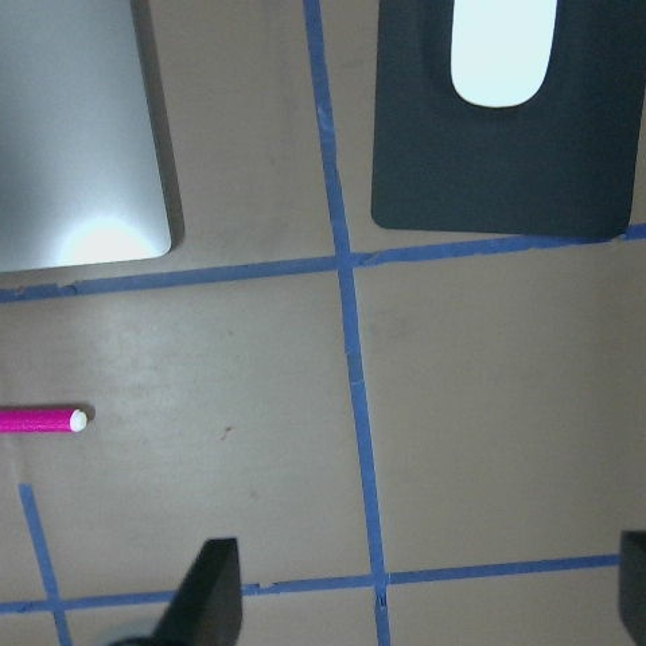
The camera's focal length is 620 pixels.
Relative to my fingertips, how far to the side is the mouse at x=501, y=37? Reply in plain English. Measured sideways from the fingers, the position of the mouse at x=501, y=37 is 6 centimeters right.
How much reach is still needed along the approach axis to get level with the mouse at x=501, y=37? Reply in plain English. Only counting the approach direction, the mouse at x=501, y=37 is forward of the fingertip plane by 24 centimeters.
